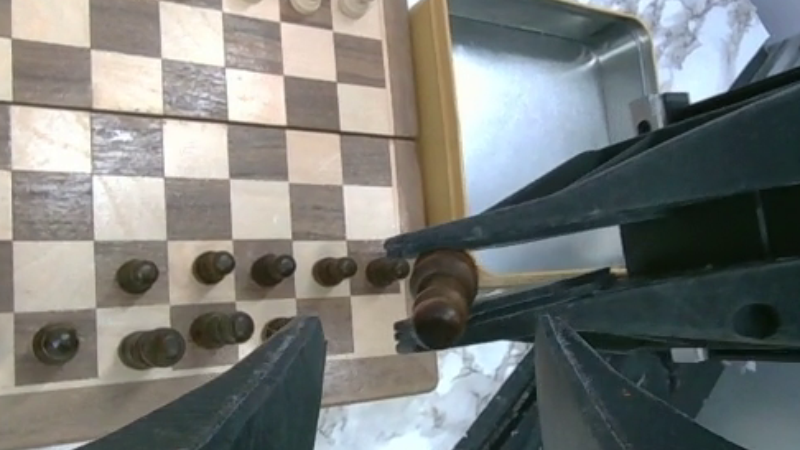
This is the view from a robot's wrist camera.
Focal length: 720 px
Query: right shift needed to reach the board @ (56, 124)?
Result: No.
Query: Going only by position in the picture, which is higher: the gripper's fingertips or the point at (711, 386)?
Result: The gripper's fingertips.
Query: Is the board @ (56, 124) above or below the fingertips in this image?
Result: Above.
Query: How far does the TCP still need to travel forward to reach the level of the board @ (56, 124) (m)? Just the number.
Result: 0.157
